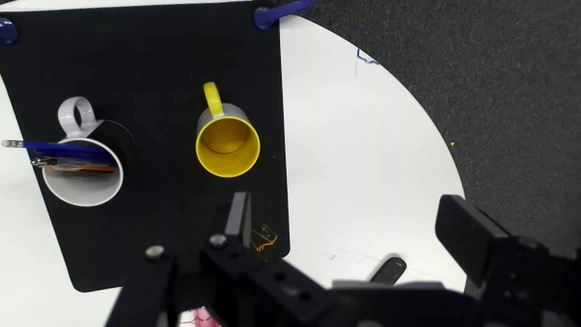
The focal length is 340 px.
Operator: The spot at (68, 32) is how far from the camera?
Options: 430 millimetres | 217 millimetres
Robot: 430 millimetres
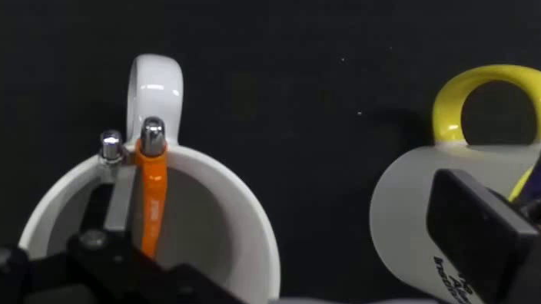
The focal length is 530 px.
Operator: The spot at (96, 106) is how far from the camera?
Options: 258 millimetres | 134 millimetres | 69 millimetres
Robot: 258 millimetres
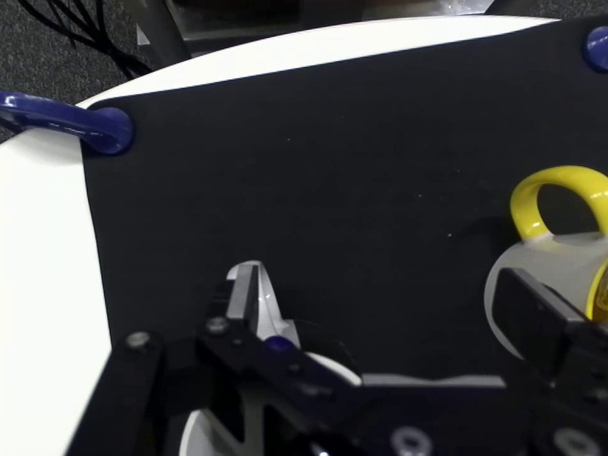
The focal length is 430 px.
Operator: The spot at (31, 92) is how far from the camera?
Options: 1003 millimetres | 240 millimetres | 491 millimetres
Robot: 1003 millimetres
